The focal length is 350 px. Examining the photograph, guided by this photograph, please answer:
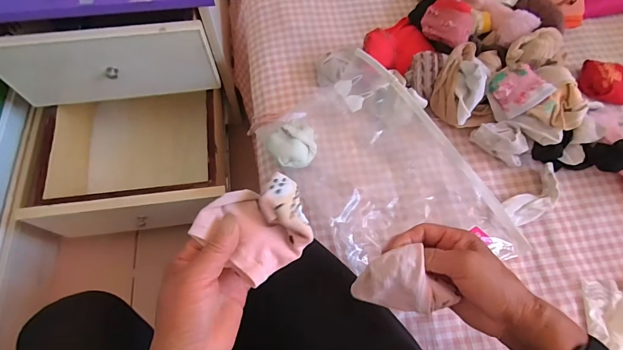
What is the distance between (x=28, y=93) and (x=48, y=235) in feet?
0.983

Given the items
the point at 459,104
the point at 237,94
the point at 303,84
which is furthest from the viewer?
the point at 237,94

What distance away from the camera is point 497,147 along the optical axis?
20.97 inches

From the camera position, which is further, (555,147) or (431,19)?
(431,19)

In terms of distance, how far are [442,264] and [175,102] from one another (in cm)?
73.6

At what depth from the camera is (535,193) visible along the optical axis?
0.554 meters

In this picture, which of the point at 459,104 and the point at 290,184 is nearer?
the point at 290,184

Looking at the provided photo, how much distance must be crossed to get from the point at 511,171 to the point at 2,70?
2.755 ft

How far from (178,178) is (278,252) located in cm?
58.5

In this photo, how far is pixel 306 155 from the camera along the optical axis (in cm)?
53.3

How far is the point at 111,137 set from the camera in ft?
2.691

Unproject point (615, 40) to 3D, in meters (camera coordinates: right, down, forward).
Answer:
(0.568, -0.251, 0.659)

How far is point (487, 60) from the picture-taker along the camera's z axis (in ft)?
1.894

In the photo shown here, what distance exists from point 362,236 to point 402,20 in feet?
1.356

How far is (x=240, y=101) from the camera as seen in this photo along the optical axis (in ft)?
2.790

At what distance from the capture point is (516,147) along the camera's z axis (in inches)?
20.35

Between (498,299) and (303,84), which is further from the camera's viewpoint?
(303,84)

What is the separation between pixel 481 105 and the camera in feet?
1.848

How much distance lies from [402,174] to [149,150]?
590mm

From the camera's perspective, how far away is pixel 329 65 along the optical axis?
58.8 cm

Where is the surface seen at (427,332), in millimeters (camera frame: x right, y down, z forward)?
(159, 216, 483)

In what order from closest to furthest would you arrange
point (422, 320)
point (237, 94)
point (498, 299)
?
point (498, 299) < point (422, 320) < point (237, 94)

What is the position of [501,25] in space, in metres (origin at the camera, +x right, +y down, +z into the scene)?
(0.316, -0.248, 0.586)
